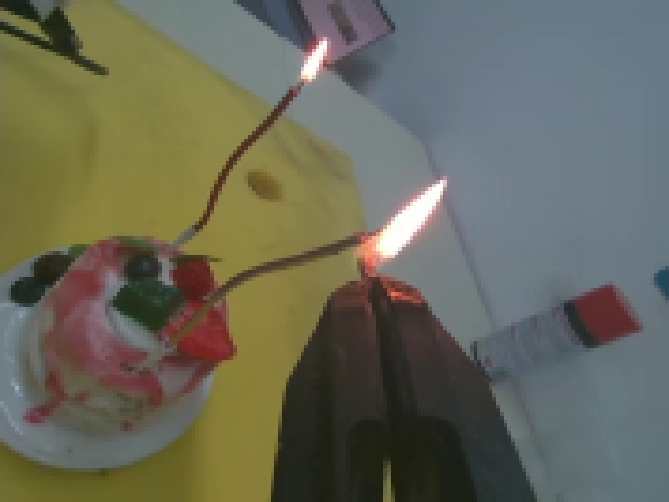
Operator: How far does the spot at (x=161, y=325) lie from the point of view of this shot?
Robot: 17 centimetres
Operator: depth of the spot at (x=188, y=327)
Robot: 18 centimetres
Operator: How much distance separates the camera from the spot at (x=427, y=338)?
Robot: 7 centimetres
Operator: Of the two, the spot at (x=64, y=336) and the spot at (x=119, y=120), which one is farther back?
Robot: the spot at (x=119, y=120)
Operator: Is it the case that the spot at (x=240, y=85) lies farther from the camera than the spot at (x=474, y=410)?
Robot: yes
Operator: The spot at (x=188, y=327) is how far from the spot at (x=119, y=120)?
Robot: 24 centimetres
